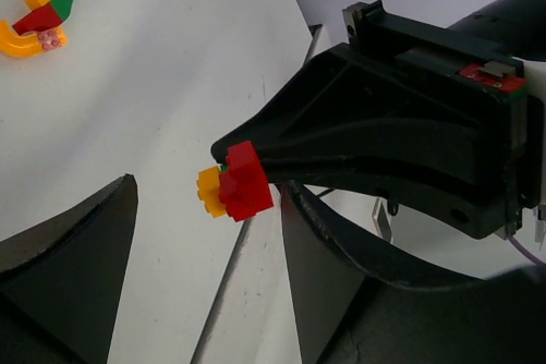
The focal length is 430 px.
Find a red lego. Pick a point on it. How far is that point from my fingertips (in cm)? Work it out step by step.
Where the fingertips would meet: pixel (207, 186), depth ≈ 14.9 cm
Red lego: pixel (245, 195), depth ≈ 16.8 cm
Ahead = object depth - fingertip depth = 16.8 - 14.9 = 1.9 cm
Right of the fingertips ≈ 1.4 cm
Down from the fingertips ≈ 0.6 cm
Total distance = sqrt(ahead^2 + right^2 + down^2) = sqrt(1.9^2 + 1.4^2 + 0.6^2) = 2.4 cm
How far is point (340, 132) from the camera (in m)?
0.172
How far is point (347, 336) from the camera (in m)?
0.071
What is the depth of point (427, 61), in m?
0.157
